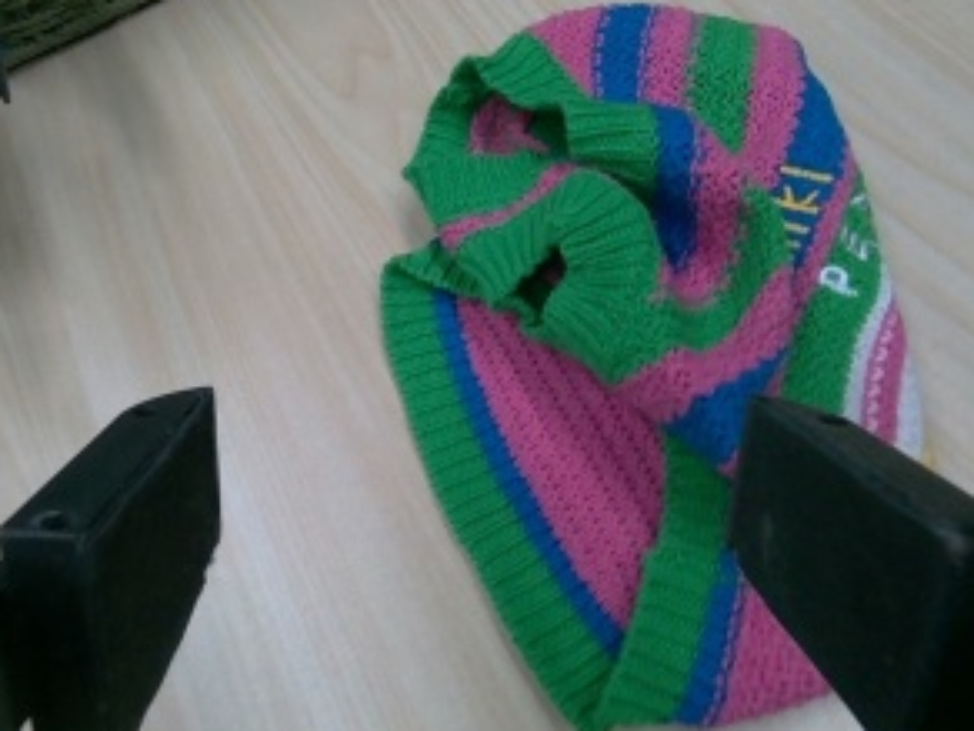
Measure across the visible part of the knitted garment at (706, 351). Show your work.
True size ≈ 13.1 cm
Edge pixels: (415, 430), (892, 301)
Apparent size = √((892 − 415)² + (430 − 301)²) = 494 px
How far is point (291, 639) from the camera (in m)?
0.197
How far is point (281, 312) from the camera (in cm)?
24.2
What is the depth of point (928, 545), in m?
0.064
